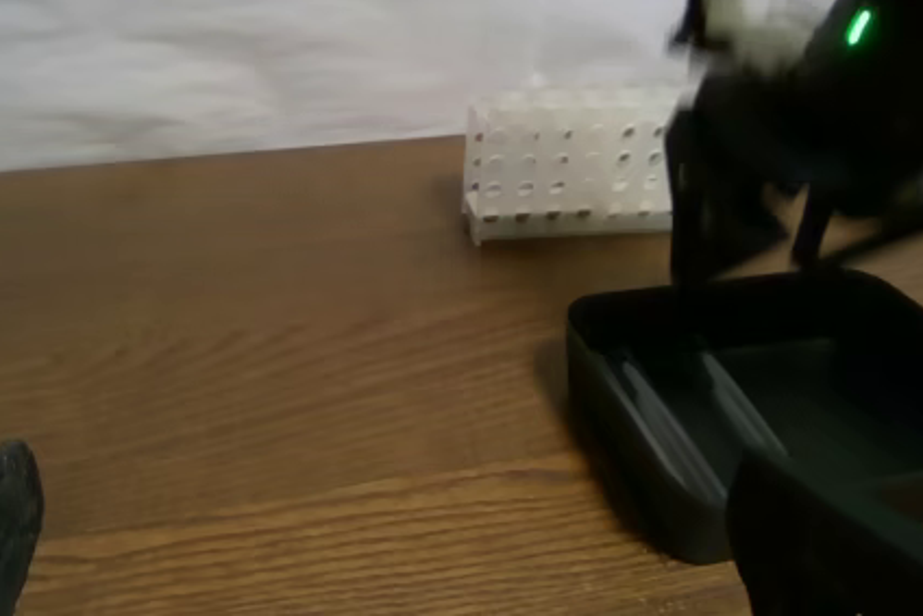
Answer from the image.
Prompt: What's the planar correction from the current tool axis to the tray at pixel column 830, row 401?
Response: It's 8.7 inches to the right and 6.4 inches down.

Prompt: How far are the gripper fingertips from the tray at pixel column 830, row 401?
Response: 13.7 inches away.

